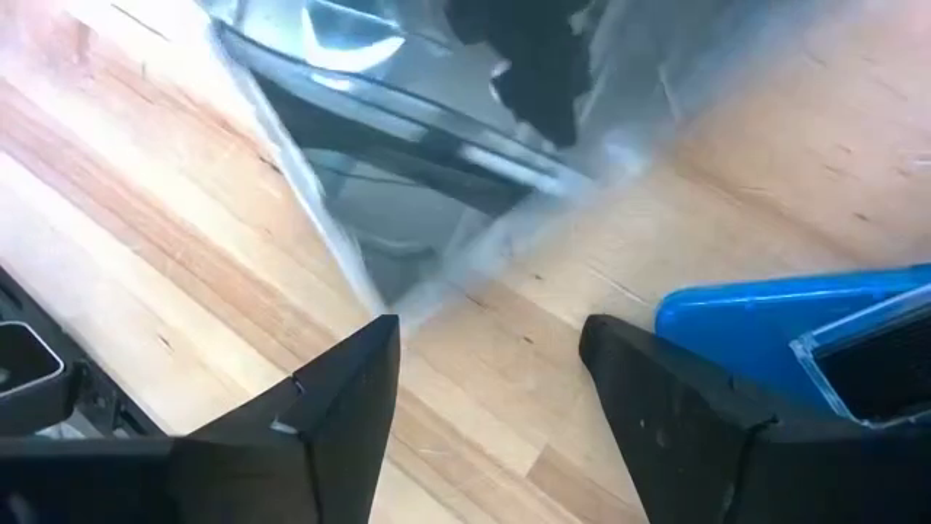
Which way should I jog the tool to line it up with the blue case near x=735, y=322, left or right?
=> Right
